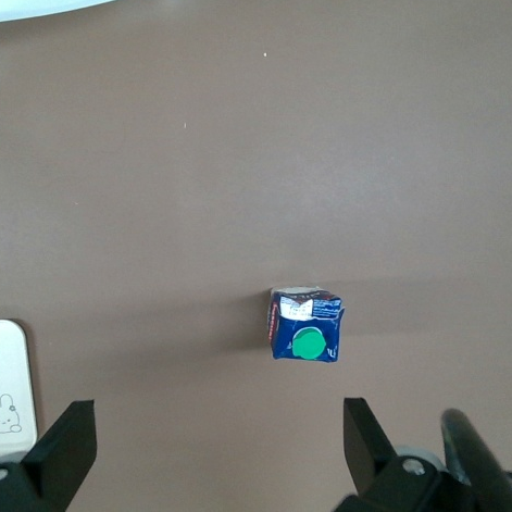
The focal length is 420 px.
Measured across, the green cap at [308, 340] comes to 0.033 m.
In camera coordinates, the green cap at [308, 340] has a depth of 0.429 m.
